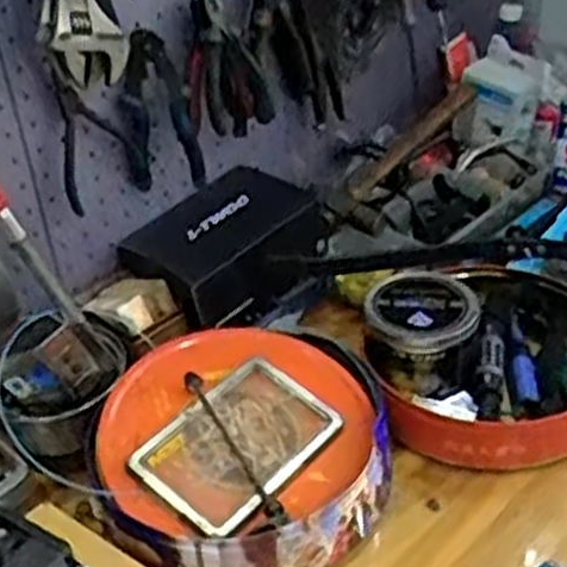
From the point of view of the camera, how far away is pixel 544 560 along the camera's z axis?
0.840 m

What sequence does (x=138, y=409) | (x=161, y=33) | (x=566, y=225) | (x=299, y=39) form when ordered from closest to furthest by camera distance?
(x=138, y=409) < (x=161, y=33) < (x=299, y=39) < (x=566, y=225)

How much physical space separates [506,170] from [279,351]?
0.504 meters

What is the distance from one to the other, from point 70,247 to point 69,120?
149 mm

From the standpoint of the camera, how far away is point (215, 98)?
3.540 ft

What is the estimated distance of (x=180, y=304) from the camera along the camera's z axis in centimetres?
106.3

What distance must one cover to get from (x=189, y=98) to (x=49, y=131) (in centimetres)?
15.9

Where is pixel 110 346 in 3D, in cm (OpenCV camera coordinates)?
(-18.6, 6.7, 100.6)

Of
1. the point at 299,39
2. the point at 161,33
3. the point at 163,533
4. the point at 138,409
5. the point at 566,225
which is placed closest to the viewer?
the point at 163,533

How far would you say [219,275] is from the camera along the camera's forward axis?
3.646 feet

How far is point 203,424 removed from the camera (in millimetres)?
922

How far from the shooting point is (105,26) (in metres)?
0.883

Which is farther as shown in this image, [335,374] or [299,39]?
[299,39]

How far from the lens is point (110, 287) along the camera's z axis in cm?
111.4

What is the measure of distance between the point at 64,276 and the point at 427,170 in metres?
0.556

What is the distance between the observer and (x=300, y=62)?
1.171 metres

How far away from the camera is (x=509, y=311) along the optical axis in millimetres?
1128

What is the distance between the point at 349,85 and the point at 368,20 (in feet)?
0.293

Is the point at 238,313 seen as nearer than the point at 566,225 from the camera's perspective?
Yes

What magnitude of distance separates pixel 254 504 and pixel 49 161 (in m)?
0.423

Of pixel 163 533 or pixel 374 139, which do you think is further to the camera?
pixel 374 139

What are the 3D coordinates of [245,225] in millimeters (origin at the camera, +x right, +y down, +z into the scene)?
(-45, -69, 1128)

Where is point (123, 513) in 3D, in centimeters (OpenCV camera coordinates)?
(-14.6, 20.9, 84.7)
